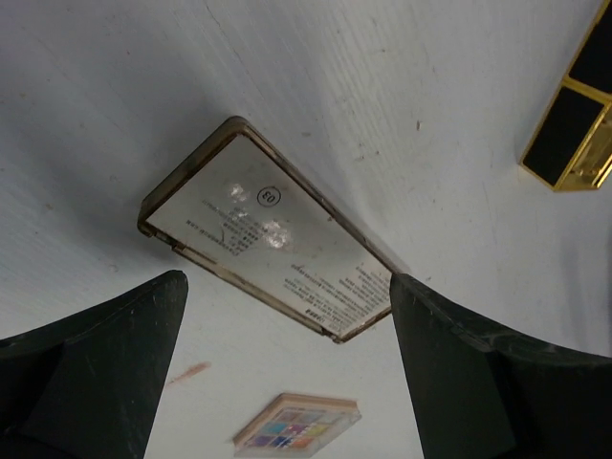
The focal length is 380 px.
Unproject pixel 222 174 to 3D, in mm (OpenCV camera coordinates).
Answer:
(-25, -19, 123)

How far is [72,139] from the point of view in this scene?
11.6 cm

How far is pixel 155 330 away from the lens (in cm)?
11.9

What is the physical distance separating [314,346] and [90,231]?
0.460 feet

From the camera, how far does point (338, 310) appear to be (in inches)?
7.28

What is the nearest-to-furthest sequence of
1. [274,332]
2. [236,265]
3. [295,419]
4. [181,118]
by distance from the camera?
[181,118] → [236,265] → [274,332] → [295,419]

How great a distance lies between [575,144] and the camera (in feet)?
0.461

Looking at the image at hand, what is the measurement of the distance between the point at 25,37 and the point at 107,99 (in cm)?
2.3

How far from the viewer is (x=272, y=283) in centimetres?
16.2

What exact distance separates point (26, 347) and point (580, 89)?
0.607ft

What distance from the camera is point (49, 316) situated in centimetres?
16.1

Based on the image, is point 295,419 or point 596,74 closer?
point 596,74

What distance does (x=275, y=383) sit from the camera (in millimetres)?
243

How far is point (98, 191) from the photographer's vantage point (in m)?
0.129

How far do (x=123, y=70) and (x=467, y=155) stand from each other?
131 millimetres

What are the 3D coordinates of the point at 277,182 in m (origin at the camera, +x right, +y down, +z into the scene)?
(-0.007, -0.018, 0.130)

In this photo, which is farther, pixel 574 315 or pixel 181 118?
pixel 574 315

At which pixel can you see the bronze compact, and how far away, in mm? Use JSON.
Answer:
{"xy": [269, 229], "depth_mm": 142}
